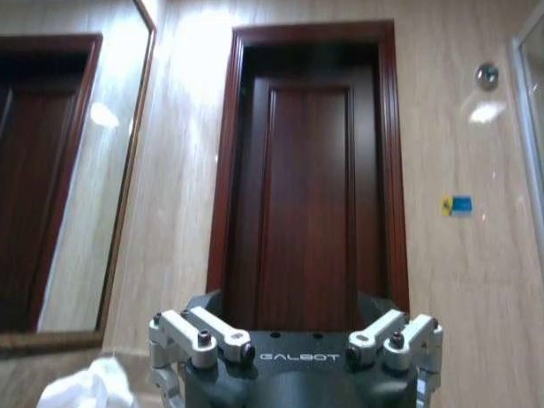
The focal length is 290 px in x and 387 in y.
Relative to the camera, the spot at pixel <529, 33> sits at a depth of 4 ft.
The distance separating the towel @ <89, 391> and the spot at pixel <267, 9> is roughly 5 ft.
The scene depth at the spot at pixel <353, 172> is 5 ft.
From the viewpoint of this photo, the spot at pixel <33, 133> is 5 ft away.
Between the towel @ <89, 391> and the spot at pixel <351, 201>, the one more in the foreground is the towel @ <89, 391>.
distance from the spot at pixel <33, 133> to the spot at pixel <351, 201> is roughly 6 ft
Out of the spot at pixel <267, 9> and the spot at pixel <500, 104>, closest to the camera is the spot at pixel <500, 104>.
